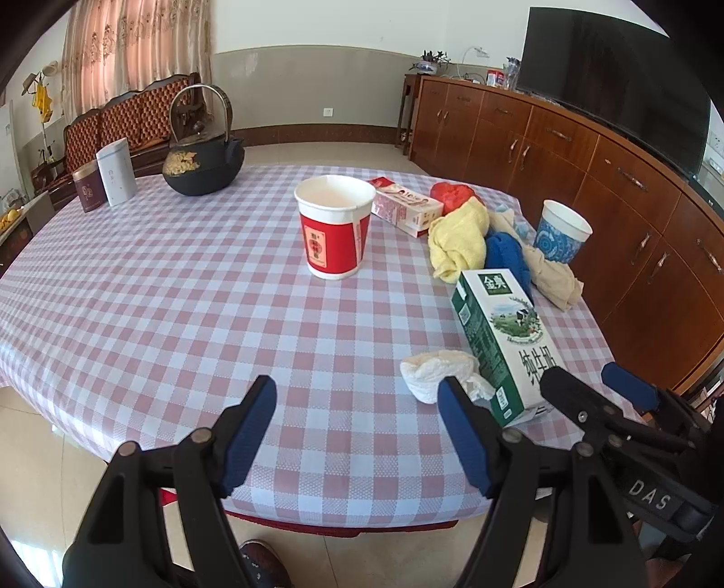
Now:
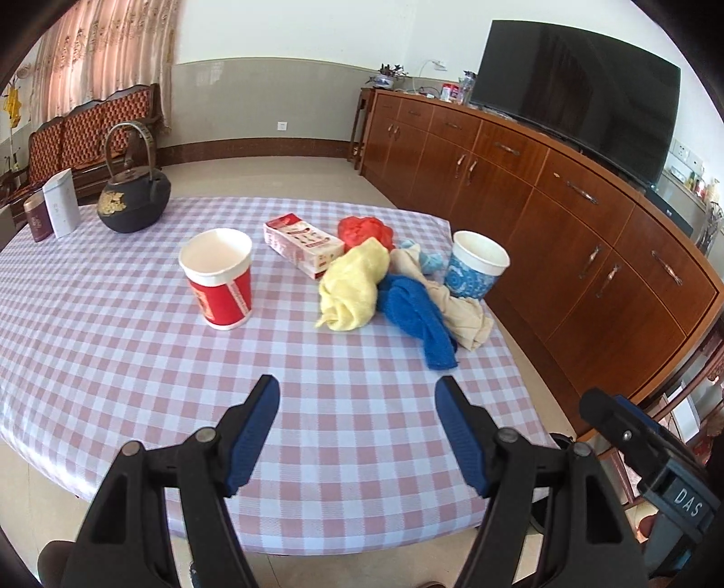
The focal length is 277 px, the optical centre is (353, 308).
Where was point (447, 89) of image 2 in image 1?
[492, 76]
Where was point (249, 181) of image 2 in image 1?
[299, 165]
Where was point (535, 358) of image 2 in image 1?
hidden
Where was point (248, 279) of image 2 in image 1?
[366, 225]
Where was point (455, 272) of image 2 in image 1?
[546, 236]
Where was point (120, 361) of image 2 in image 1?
[206, 313]
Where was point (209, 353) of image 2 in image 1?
[320, 302]
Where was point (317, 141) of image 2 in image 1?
[364, 128]
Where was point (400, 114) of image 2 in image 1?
[448, 100]
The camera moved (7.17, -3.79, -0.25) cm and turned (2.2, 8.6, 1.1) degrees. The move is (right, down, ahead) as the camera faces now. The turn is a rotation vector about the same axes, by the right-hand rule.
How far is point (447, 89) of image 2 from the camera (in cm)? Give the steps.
Match in image 1: (492, 76)
Lens distortion: too large to triangulate
Estimated depth: about 134.5 cm
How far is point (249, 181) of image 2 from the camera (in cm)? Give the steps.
Match in image 1: (299, 165)
Lens distortion: too large to triangulate
Estimated depth: about 173.2 cm
